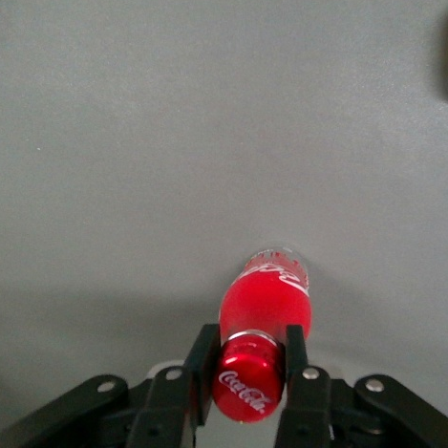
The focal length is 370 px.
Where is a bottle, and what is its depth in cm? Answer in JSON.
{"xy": [266, 300], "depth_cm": 18.0}
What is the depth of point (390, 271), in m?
0.306
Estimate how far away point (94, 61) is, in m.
0.313
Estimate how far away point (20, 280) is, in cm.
33.0
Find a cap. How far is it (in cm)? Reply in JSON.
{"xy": [249, 375], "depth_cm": 12.7}
